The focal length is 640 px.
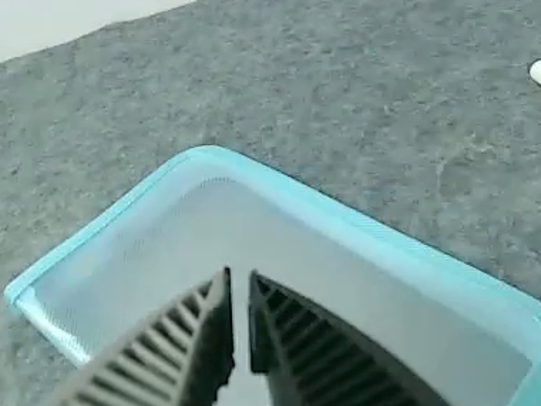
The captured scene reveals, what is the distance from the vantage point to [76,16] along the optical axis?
1.342ft

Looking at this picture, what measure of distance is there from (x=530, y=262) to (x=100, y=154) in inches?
8.60

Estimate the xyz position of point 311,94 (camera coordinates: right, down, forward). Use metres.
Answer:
(0.021, -0.055, 0.322)

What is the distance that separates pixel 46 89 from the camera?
38.9 centimetres

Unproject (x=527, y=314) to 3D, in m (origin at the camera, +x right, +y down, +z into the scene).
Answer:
(0.086, 0.037, 0.212)

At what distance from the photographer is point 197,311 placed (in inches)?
4.52

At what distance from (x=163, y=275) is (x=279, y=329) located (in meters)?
0.181

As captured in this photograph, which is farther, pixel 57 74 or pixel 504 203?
pixel 57 74

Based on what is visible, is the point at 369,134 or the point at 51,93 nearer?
the point at 369,134

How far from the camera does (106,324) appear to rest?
0.910ft

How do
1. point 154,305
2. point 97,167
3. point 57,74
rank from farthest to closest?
1. point 57,74
2. point 97,167
3. point 154,305

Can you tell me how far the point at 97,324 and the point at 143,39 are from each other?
0.189 metres

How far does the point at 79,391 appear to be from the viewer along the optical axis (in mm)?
94

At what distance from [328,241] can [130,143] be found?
13.1 centimetres

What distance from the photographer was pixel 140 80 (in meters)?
0.369

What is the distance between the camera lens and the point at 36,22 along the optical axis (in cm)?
40.9

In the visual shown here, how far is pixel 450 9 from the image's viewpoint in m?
0.328

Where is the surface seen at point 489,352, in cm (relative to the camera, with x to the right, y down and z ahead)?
(7.4, 5.1, 21.8)

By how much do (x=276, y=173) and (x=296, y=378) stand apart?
195mm

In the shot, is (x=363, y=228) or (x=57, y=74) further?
(x=57, y=74)

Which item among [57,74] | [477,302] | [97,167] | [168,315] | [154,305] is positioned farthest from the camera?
[57,74]

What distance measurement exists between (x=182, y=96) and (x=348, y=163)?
0.363 ft

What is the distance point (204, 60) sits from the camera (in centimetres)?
36.4
